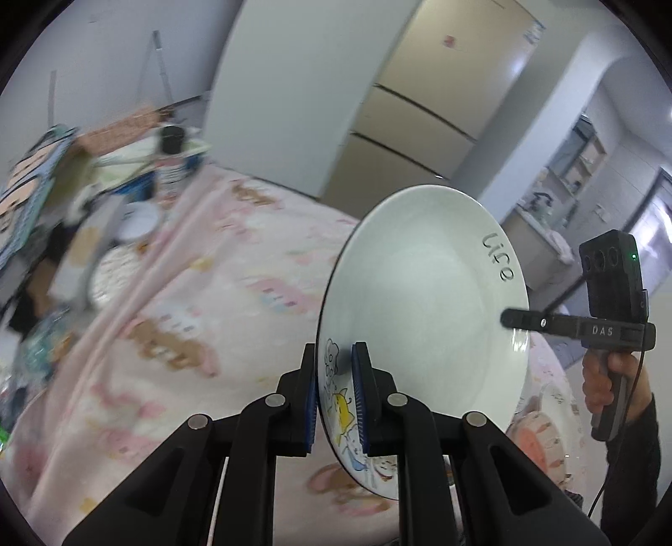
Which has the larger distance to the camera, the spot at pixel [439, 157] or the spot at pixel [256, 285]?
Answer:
the spot at pixel [439, 157]
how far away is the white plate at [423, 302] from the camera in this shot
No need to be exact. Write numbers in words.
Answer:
one hundred sixty-four millimetres
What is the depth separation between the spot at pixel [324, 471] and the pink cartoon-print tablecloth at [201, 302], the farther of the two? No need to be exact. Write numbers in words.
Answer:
fifty-seven millimetres
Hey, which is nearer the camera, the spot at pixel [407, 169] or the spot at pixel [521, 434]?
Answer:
the spot at pixel [521, 434]
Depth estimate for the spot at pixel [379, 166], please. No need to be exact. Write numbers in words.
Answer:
one thousand eighty-nine millimetres
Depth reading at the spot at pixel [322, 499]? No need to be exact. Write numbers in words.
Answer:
one hundred fifty millimetres
